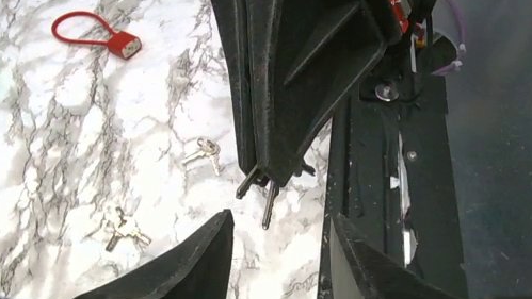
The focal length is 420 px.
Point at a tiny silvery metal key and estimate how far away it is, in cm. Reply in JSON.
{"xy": [124, 227], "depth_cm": 44.1}
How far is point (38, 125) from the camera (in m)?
0.50
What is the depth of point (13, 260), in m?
0.42
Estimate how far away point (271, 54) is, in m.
0.15
